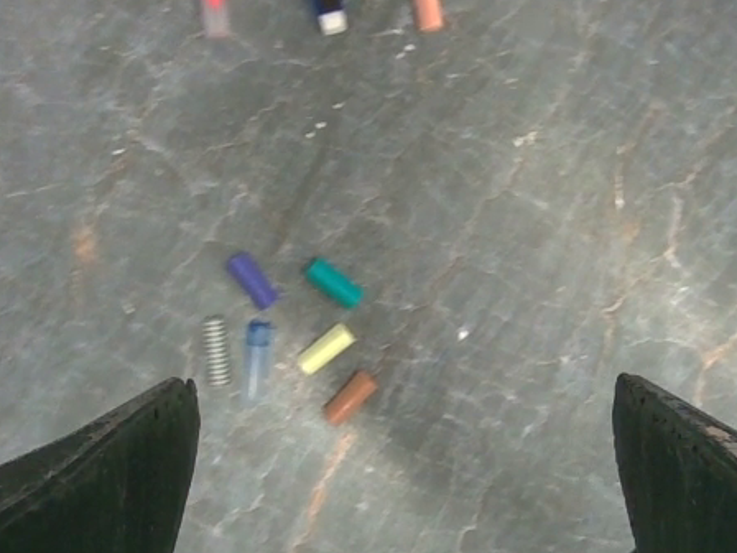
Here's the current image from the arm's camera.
Q1. How far does the pink pen sit to either side of the jaws? I need it in mm. No need to be exact. Return JSON. Positive means right.
A1. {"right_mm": -93}

